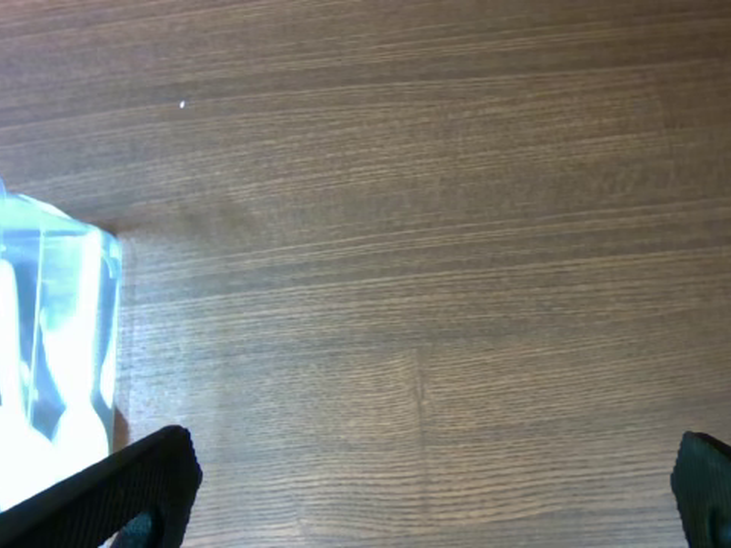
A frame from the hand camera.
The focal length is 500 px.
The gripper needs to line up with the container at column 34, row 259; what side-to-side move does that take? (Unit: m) left 0.253 m
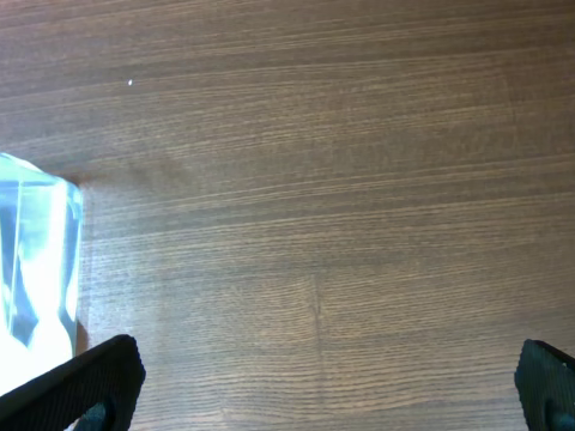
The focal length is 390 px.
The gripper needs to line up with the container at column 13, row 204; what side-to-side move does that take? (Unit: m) left 0.254 m
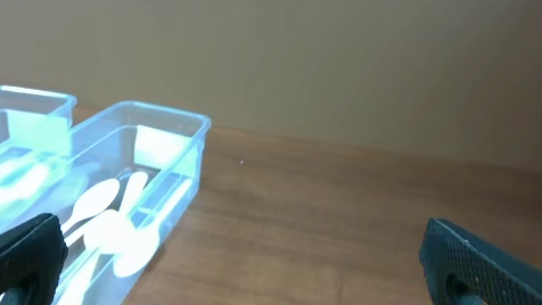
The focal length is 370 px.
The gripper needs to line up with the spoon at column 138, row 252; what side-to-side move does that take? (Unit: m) left 0.099 m
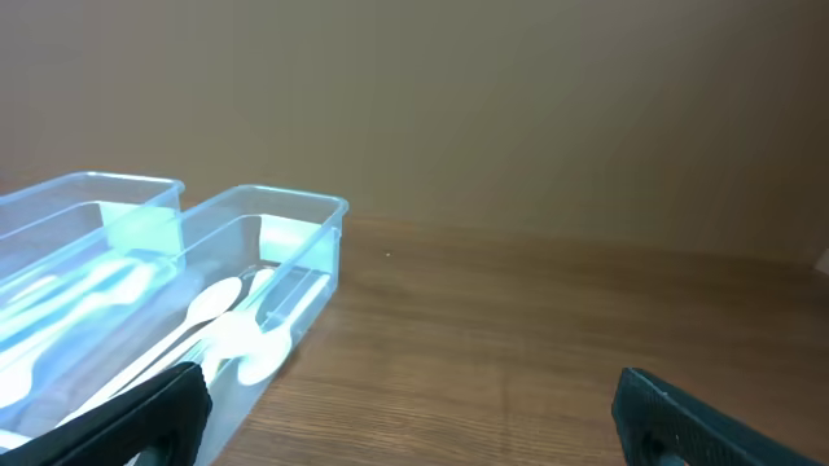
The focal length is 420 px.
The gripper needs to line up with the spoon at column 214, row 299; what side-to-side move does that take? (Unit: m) left 0.193 m
